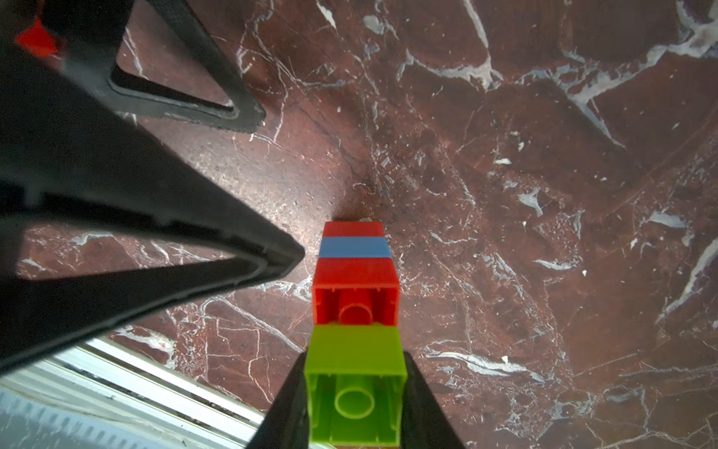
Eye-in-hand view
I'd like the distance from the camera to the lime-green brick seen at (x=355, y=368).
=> Approximately 78 millimeters.
